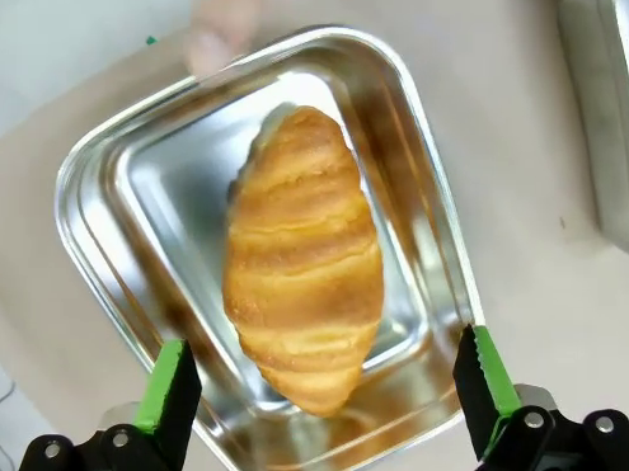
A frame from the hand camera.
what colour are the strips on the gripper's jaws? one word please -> green
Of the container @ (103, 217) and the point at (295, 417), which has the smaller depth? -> The container @ (103, 217).
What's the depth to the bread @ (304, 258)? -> Around 16 centimeters.
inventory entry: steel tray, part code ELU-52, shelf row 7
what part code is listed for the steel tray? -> the part code is ELU-52.
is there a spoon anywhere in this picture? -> no, there's no spoon
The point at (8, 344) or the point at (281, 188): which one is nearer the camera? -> The point at (281, 188).
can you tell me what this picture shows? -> a golden-brown croissant sits in a shiny metal tray, with a robot gripper's two jaws at the bottom and a fingertip at the top edge.
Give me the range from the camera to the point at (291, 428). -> Around 23 centimeters.
